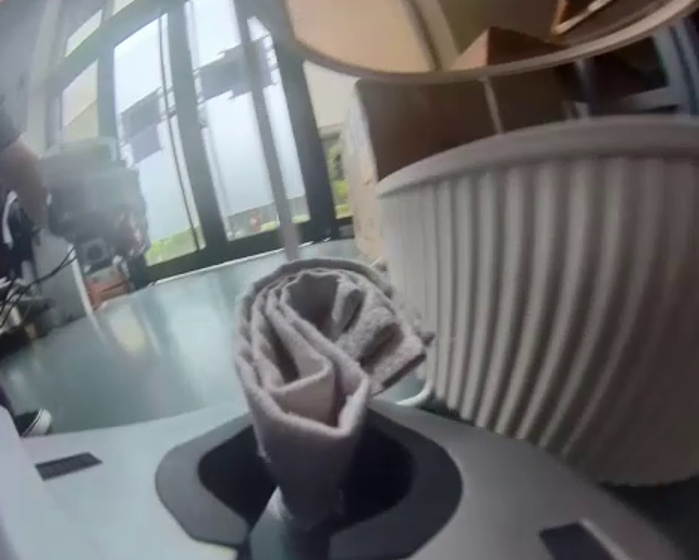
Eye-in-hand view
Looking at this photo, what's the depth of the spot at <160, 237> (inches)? 54.9
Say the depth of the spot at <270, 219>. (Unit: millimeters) 1466
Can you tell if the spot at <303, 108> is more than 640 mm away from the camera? Yes.
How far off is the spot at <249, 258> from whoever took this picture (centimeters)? 148.4
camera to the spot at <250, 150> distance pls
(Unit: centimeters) 131.7
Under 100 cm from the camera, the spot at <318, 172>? No.
